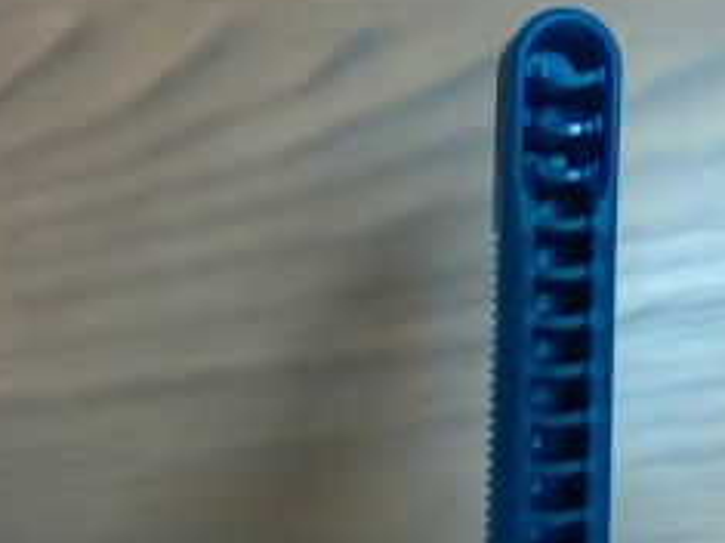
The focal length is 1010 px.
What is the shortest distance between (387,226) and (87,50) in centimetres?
7.4

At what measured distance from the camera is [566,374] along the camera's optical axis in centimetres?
8.1

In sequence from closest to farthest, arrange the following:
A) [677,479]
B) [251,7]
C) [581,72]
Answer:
[581,72] < [677,479] < [251,7]

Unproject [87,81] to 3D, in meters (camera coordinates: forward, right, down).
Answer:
(0.230, -0.057, -0.040)

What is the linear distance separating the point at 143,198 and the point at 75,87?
28mm

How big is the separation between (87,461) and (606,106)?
0.545ft

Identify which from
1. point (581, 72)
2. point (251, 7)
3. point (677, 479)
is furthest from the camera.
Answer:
point (251, 7)

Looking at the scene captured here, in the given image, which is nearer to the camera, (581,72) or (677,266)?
(581,72)

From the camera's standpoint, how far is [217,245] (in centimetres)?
22.3

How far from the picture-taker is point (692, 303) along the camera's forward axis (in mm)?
209

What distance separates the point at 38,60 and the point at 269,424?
0.09 meters

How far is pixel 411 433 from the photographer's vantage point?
0.21 m

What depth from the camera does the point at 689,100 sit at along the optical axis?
0.702 feet

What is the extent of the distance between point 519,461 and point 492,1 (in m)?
0.16

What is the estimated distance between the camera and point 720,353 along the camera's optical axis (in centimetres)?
20.8

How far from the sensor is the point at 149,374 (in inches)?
8.72

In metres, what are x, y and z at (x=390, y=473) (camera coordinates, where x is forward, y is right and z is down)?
(0.214, 0.007, 0.043)

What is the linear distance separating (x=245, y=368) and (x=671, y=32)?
118 millimetres

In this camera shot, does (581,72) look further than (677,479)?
No

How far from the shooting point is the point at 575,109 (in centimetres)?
8.5

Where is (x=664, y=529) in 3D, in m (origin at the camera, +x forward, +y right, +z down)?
(0.205, 0.064, 0.055)

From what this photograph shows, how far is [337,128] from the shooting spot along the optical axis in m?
0.22
